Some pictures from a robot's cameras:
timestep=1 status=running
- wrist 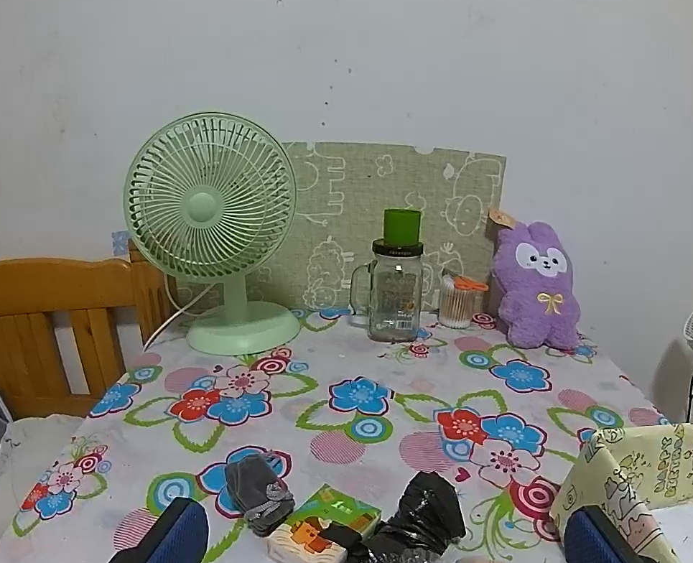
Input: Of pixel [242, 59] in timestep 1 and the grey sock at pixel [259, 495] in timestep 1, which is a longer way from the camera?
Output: The farther one is pixel [242, 59] in timestep 1.
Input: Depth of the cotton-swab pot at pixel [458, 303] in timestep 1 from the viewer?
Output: Looks like 27.0 inches.
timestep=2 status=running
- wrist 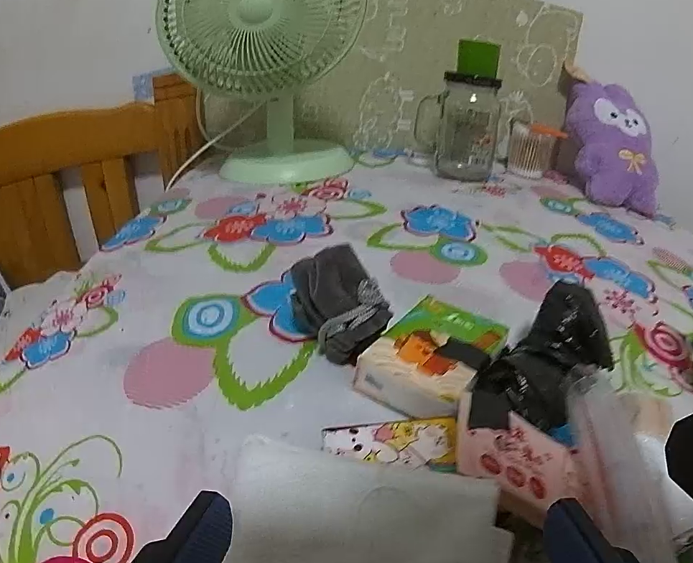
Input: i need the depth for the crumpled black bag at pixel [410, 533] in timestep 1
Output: 10.3 inches from the camera.
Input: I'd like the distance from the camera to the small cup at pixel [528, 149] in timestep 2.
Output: About 22.7 inches.
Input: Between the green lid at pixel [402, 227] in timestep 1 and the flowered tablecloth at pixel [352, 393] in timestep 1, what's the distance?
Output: About 9.5 inches, straight-line.
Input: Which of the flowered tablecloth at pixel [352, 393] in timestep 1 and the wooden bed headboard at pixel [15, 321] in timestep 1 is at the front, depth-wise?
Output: The flowered tablecloth.
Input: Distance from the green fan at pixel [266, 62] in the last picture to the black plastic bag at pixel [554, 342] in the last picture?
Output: About 15.0 inches.
